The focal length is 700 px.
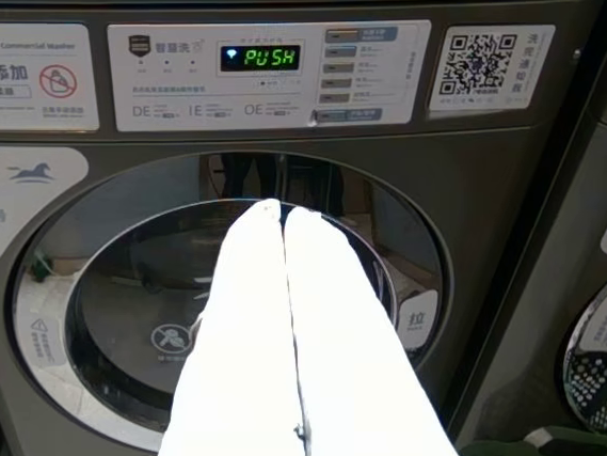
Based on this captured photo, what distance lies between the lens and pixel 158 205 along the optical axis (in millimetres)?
731

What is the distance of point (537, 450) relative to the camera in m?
1.10

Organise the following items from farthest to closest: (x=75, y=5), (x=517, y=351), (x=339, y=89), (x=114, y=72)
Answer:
(x=517, y=351)
(x=339, y=89)
(x=114, y=72)
(x=75, y=5)

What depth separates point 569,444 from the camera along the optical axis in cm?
108.9

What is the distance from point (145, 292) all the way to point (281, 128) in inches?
10.74

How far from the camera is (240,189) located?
734 millimetres

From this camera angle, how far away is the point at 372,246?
817mm

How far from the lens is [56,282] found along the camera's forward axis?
0.78 metres

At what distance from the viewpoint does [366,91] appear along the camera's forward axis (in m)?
0.67

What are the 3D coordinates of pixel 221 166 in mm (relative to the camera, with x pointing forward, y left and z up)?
(704, 83, 61)

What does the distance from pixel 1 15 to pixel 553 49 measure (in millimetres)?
489

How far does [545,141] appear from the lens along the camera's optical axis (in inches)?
30.82

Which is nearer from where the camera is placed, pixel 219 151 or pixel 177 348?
pixel 219 151

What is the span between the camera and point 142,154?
676 millimetres

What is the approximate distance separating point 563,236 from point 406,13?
1.182ft

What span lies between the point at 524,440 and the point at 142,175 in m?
0.73

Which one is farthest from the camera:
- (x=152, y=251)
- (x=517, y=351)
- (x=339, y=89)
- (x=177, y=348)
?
(x=517, y=351)

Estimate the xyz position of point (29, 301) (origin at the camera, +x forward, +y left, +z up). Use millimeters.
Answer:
(792, 320, -86)

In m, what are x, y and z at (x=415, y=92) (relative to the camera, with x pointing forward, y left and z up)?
(0.687, -0.102, 0.125)

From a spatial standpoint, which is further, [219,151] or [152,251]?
[152,251]

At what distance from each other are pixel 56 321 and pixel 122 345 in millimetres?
96

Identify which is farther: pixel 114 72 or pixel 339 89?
pixel 339 89

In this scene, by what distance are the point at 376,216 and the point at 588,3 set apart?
0.916 ft
